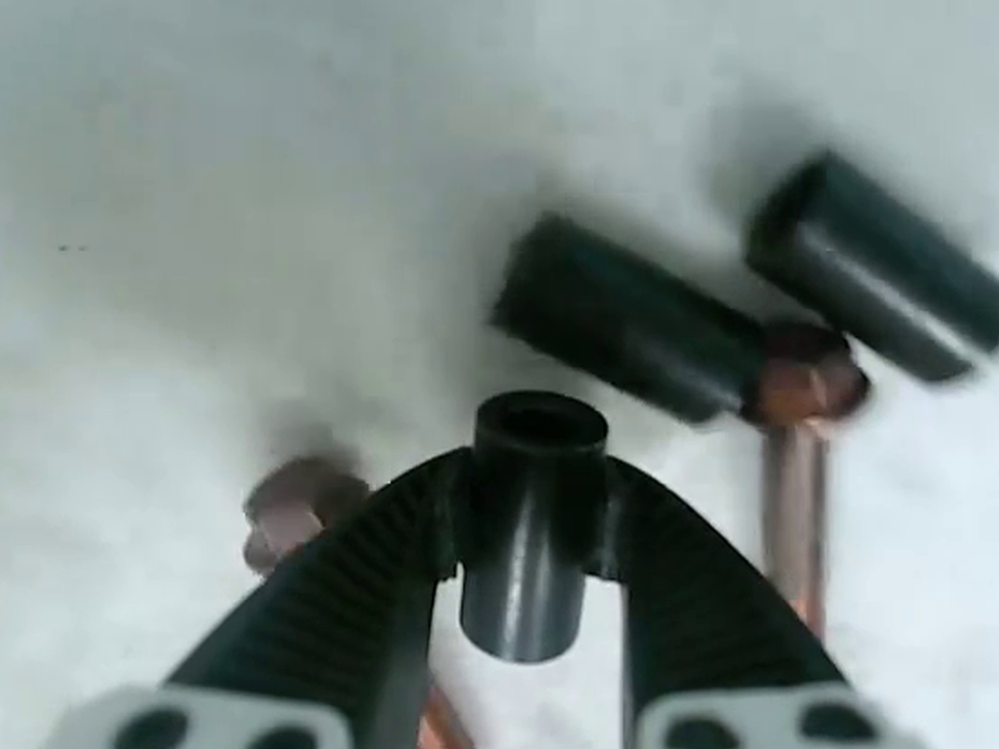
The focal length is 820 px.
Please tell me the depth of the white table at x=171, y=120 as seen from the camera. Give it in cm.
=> 12.1 centimeters.
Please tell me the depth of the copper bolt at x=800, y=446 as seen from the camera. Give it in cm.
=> 14.4 centimeters.
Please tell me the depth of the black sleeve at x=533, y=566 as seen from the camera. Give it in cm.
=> 11.8 centimeters.
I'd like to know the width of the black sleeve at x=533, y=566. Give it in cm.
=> 2.4 centimeters.
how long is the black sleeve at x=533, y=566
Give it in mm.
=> 40 millimeters.
